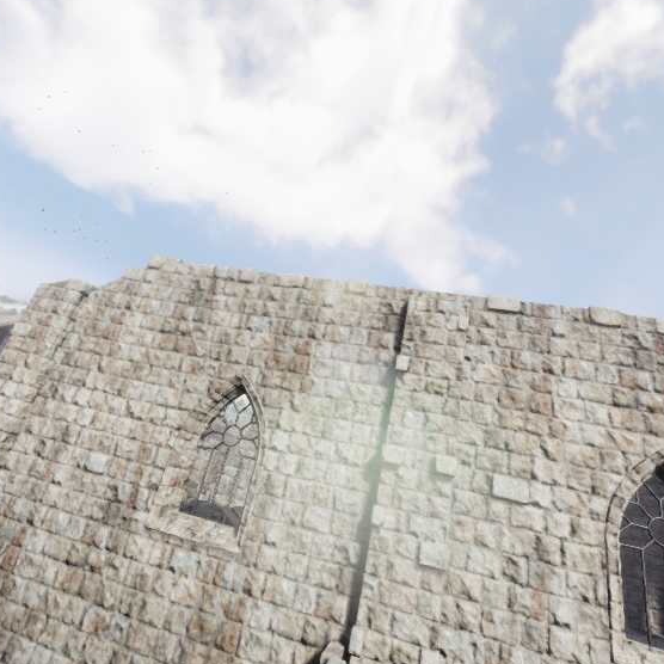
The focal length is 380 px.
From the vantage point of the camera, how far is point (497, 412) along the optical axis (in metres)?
7.33

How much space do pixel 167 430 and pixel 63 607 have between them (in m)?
3.54

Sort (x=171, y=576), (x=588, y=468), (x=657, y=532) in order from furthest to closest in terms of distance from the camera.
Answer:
1. (x=657, y=532)
2. (x=171, y=576)
3. (x=588, y=468)

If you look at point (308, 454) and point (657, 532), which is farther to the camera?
point (657, 532)

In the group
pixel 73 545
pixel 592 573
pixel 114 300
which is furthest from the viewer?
pixel 114 300

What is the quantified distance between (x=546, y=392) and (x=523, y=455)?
1338mm

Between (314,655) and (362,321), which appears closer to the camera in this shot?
(314,655)

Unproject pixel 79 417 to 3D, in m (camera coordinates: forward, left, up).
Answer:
(9.11, 5.78, -1.96)

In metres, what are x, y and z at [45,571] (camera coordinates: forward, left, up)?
(7.93, 5.64, -4.74)

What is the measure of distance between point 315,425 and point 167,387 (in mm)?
3662

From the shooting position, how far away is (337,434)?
7.79 m

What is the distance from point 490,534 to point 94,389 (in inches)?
355

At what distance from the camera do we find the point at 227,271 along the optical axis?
9.96 m

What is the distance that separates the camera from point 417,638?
234 inches

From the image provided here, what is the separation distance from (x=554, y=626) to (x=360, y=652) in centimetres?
309

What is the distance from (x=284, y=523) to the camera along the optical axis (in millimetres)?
7362

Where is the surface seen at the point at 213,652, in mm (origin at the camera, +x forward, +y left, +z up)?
(6762, 2024, -5514)

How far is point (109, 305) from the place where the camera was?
33.5 ft

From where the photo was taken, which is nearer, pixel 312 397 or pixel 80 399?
pixel 312 397

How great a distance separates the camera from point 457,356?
25.1 ft

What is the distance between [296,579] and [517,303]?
6.94 m

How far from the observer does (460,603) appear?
6265 millimetres

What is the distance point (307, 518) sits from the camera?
7.30 meters
